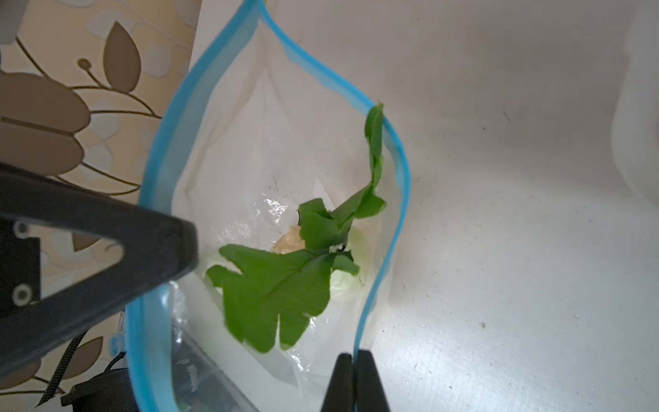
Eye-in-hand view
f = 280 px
If you stretched a string from point <638, 88> straight to point <405, 51>, how long would it be (millimeters)? -> 217
Tell me if point <186, 248> is farther away than point <558, 158>. Yes or no? -> no
What distance is point <553, 253> from the camera at (millimeters)? -> 195
Looking at this photo, is point <638, 88> or point <435, 50> farther from where the picture was taken? -> point <435, 50>
